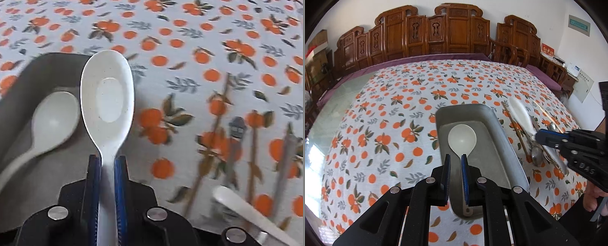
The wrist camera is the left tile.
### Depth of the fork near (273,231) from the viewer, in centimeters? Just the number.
19.0

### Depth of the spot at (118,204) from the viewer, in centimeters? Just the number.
8.9

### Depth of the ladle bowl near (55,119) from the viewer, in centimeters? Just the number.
24.6

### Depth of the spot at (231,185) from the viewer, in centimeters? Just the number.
22.0

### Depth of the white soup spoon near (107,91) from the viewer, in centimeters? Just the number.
15.4

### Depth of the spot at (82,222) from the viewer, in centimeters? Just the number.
7.8

